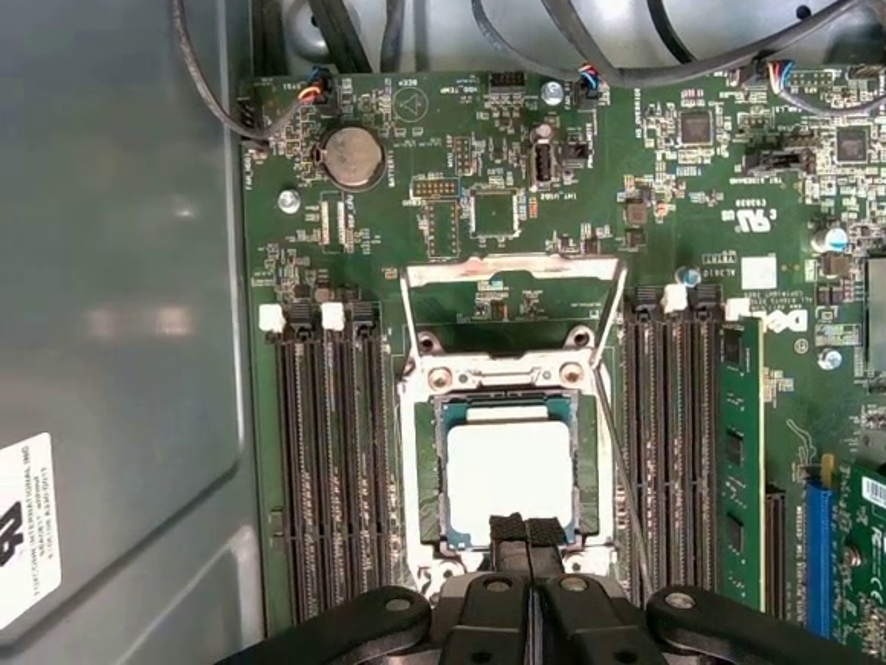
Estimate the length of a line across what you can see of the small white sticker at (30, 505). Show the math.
Physical size ≈ 3.0 cm
Opposite edges: (30, 439), (30, 607)
Size in pixels = 607 − 439 = 168 px
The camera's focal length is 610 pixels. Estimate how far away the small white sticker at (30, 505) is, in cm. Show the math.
Depth = focal length × physical size / size in pixels = 610 × 3.0 / 168 = 10.9 cm
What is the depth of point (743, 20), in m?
0.230
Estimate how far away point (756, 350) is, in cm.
18.9
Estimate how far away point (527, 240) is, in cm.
21.7
